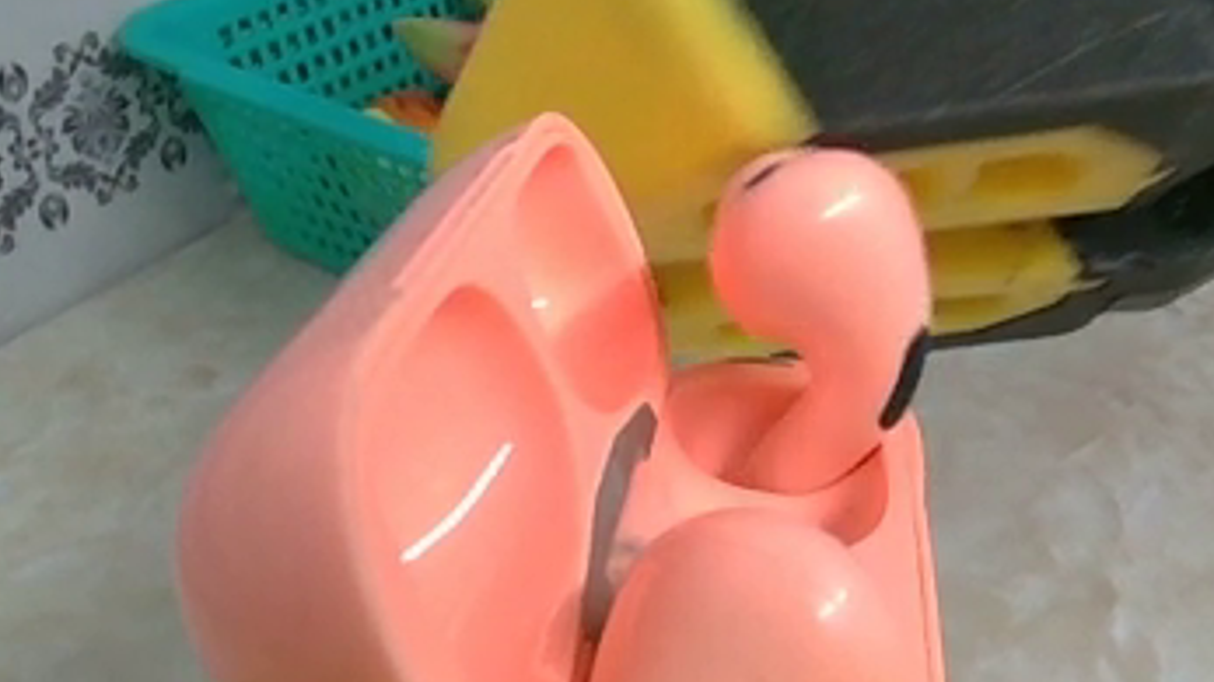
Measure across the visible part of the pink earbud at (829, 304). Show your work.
True size ≈ 2.2 cm
Endpoints: (791, 150), (867, 456)
Size in pixels = √((867 − 791)² + (456 − 150)²) = 315 px
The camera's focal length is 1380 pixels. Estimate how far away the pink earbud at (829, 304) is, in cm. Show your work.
Depth = focal length × true size ÷ size in pixels = 1380 × 2.2 ÷ 315 = 9.6 cm
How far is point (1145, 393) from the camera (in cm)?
52.1
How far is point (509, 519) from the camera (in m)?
0.070
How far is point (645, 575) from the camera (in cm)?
6.5
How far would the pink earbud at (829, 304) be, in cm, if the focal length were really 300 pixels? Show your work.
Depth = focal length × true size ÷ size in pixels = 300 × 2.2 ÷ 315 = 2.1 cm
